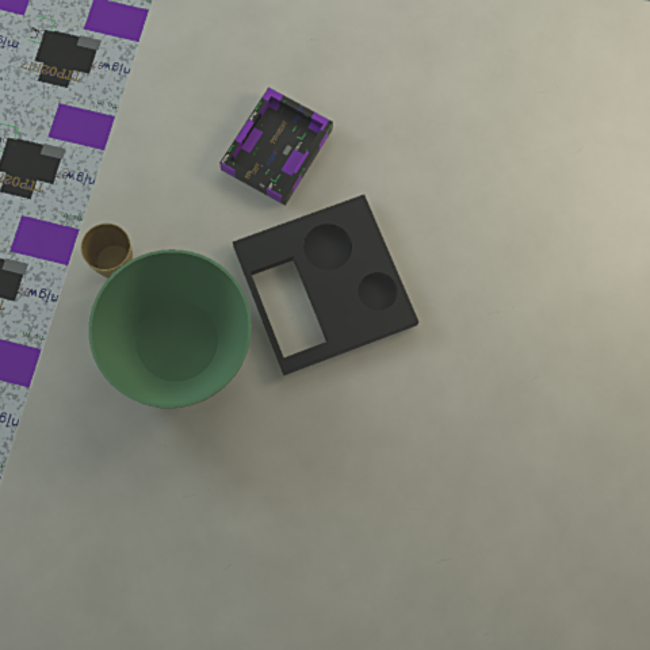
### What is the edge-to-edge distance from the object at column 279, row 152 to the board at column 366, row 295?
~2.3 centimeters.

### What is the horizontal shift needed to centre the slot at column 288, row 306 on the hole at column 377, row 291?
~9.6 centimeters.

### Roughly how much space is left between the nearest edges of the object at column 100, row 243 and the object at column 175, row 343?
~0.6 centimeters.

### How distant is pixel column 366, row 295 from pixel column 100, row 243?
~28.8 centimeters.

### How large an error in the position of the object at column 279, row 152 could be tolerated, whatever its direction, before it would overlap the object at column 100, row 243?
~13.2 centimeters.

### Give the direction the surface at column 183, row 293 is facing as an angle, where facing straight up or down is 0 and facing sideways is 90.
~47 deg.

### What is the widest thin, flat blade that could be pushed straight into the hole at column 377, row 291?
~4.2 centimeters.

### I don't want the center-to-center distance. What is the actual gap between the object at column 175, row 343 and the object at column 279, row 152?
~11.5 centimeters.

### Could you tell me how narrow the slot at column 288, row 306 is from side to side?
~4.9 centimeters.

